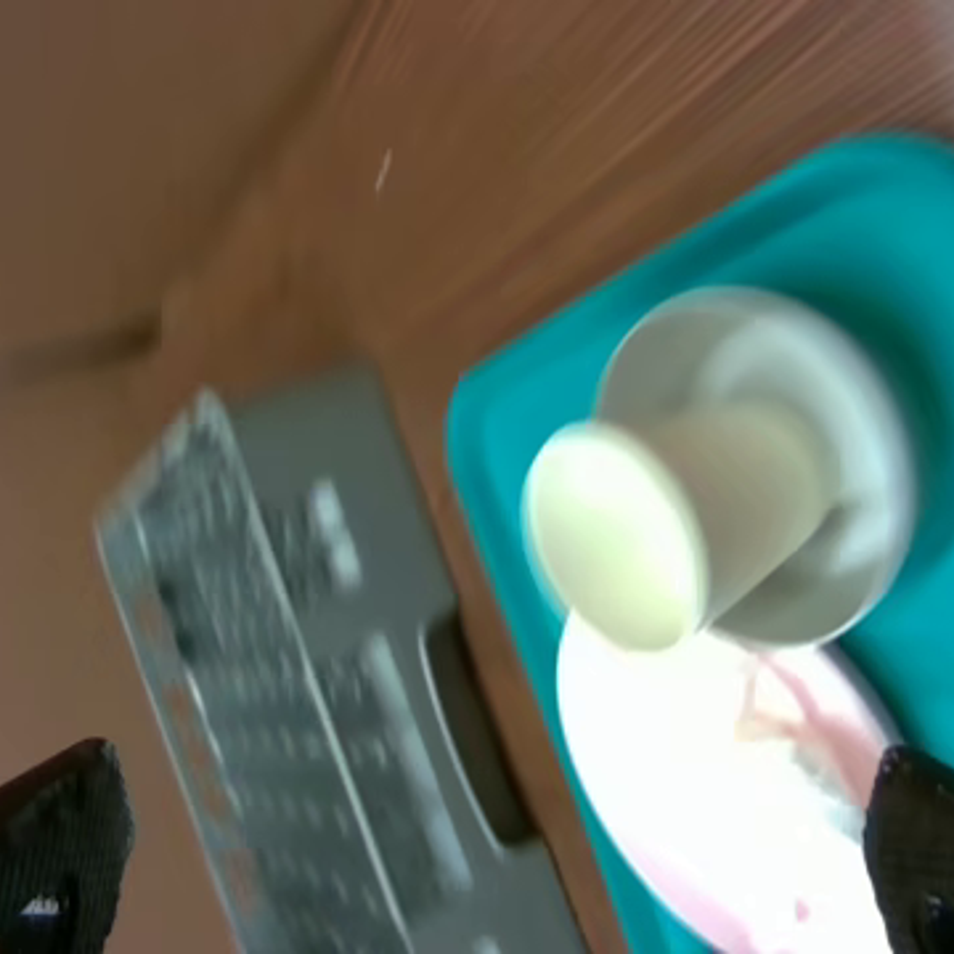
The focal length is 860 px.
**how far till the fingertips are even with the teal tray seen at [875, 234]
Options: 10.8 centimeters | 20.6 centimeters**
20.6 centimeters

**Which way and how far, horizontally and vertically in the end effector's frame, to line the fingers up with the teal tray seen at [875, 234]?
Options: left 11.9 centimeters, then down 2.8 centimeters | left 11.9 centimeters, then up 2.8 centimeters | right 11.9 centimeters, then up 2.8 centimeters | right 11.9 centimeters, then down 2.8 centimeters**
right 11.9 centimeters, then up 2.8 centimeters

